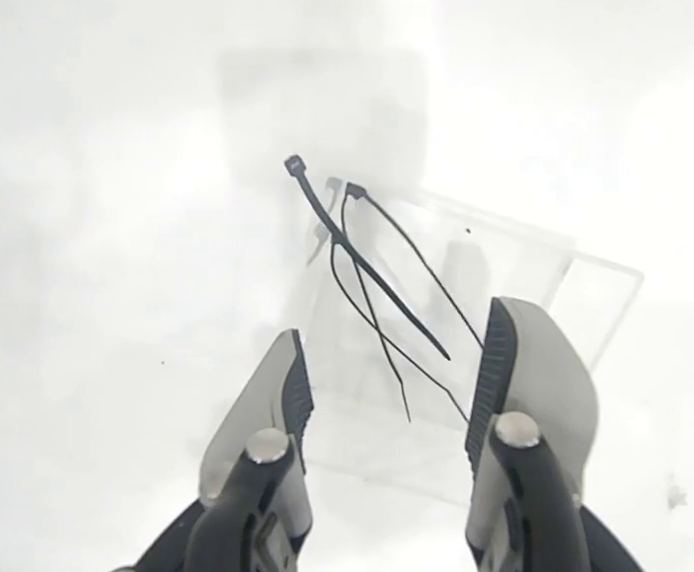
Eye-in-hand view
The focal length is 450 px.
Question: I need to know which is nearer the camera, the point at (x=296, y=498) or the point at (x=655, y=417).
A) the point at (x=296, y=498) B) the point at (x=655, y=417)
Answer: A)

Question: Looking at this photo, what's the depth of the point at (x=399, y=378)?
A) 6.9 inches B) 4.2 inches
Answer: A)

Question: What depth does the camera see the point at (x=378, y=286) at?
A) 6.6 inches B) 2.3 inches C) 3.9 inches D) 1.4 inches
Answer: A)

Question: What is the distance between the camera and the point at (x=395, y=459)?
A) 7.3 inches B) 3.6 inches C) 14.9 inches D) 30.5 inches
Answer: A)

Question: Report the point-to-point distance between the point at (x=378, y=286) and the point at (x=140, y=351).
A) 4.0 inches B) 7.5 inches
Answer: A)

